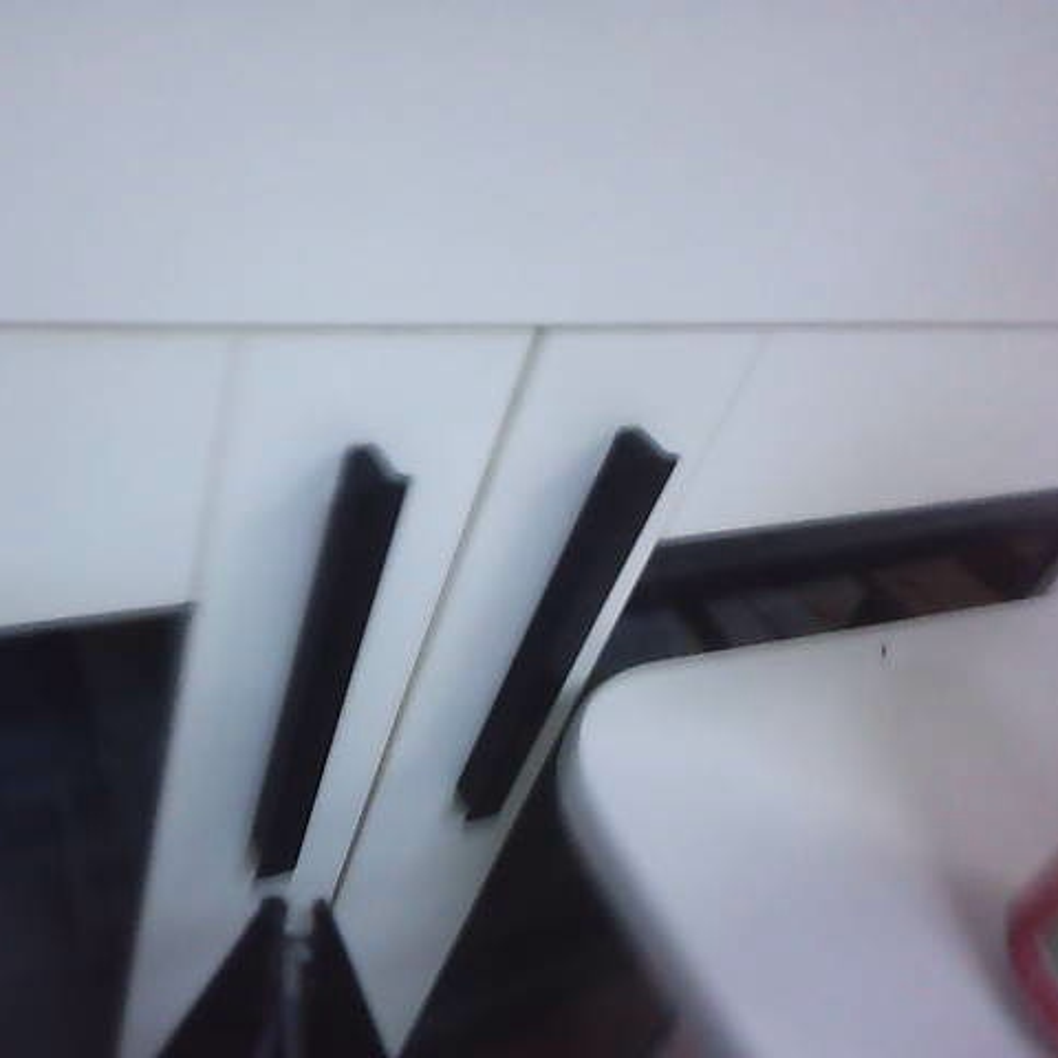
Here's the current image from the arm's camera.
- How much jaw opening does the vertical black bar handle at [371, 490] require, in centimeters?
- 1.5cm
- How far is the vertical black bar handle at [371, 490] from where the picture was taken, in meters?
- 0.216m
